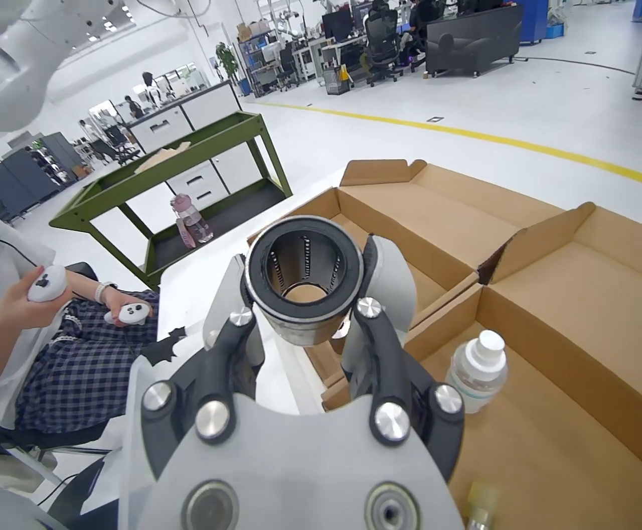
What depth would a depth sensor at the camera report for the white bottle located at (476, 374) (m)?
0.17 metres.

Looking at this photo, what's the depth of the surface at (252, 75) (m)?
5.26 metres.

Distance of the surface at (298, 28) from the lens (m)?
5.10 metres.

